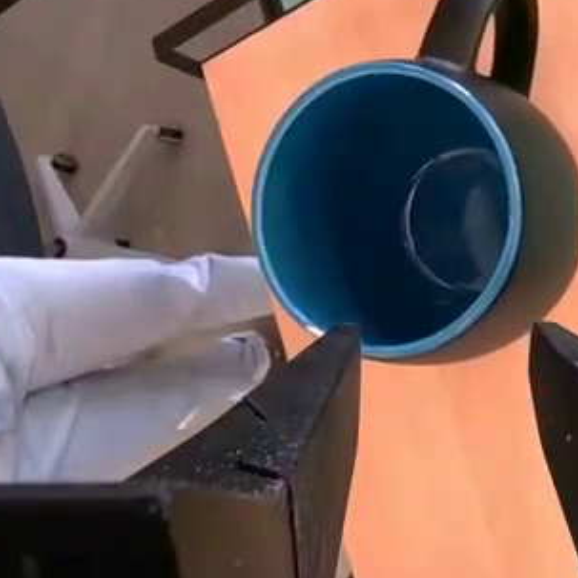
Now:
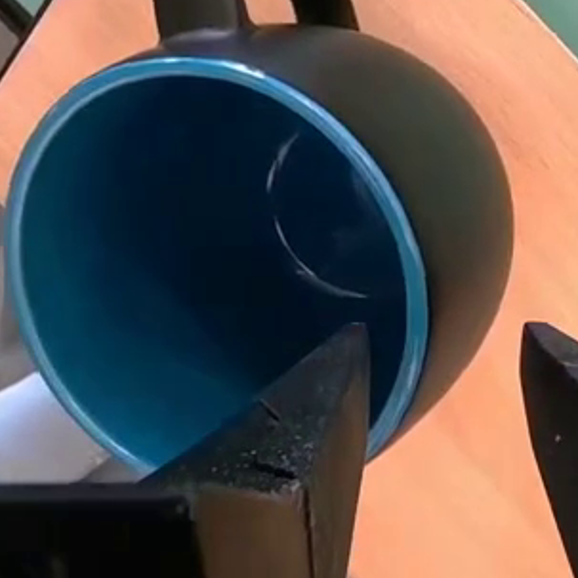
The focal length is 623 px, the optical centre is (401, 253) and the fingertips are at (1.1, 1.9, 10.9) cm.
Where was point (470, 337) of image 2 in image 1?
[515, 322]
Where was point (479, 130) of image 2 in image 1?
out of view
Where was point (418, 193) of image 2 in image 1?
[534, 215]
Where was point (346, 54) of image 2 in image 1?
[523, 110]
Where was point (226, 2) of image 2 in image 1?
[468, 50]
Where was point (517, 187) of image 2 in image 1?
out of view
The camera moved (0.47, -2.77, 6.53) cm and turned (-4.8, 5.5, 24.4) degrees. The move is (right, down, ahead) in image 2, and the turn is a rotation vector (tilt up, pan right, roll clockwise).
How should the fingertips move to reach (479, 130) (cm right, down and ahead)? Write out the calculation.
Same point in image 1: out of view, so can't triangulate
Estimated depth ≈ 14.0 cm
Right of the camera = (x − centre x) × depth ÷ focal length = (479 − 401) × 14.0 ÷ 623 = 1.8 cm
Down from the camera = (y − centre y) × depth ÷ focal length = (130 − 253) × 14.0 ÷ 623 = -2.8 cm
From the fingertips = (right, down, depth) − fingertips = (1.8, -2.8, 14.0) − (1.1, 1.9, 10.9) = (0.7, -4.7, 3.1) cm
Between the fingers? no
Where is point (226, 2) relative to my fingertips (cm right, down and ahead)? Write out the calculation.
Same point in image 1: (468, 50)
Lens distortion: small
Corrected for the turn = (468, 50) rotated by (4.8, -5.5, -24.4) degrees = (307, -6)
Shift in x = 307 − 226 = 81 px
Pixels from centre = 307 − 401 = -94 px
Depth = (focal length × move right − pixels from centre × move ahead) ÷ shift = (623 × 0.47 − (-94) × 6.53) ÷ 81 = (292.81 − (-613.82)) ÷ 81 = 906.63 ÷ 81 = 11.2 cm
Right of the camera = (x − centre x) × depth ÷ focal length = (226 − 401) × 11.2 ÷ 623 = -3.1 cm
Down from the camera = (y − centre y) × depth ÷ focal length = (2 − 253) × 11.2 ÷ 623 = -4.5 cm
From the fingertips = (right, down, depth) − fingertips = (-3.1, -4.5, 11.2) − (1.1, 1.9, 10.9) = (-4.2, -6.4, 0.3) cm
Between the fingers? no
